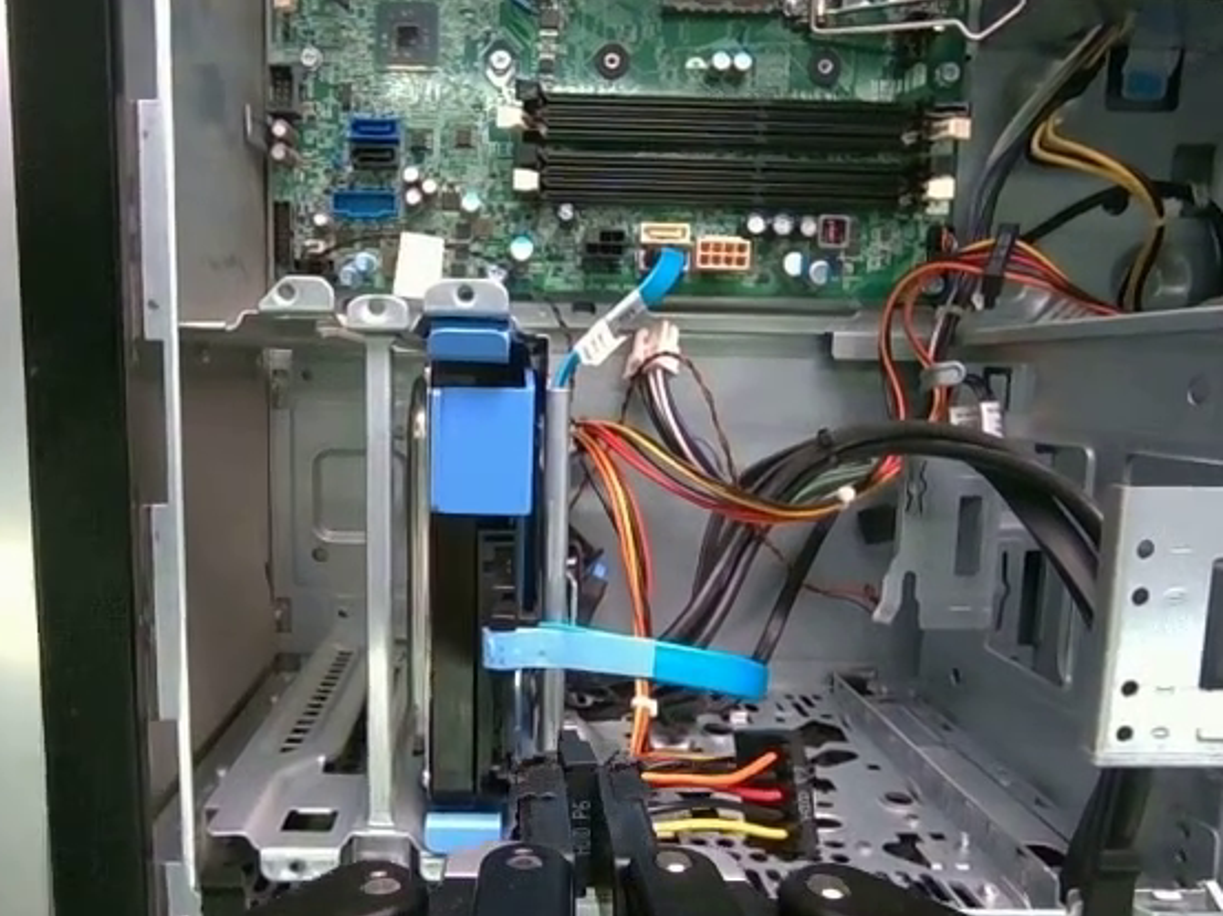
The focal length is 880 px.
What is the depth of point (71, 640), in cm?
17.5
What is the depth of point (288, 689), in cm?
29.4
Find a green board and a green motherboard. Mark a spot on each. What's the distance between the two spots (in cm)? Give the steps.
Green board: pixel (390, 32), depth: about 31.6 cm
Green motherboard: pixel (562, 109), depth: about 31.3 cm
Gap in the image plane: about 6.9 cm
Depth gap = 31.6 - 31.3 = 0.3 cm
Total distance = sqrt(gap in the image plane^2 + depth gap^2) = sqrt(6.9^2 + 0.3^2) = 6.9 cm
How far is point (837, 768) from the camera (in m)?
0.287
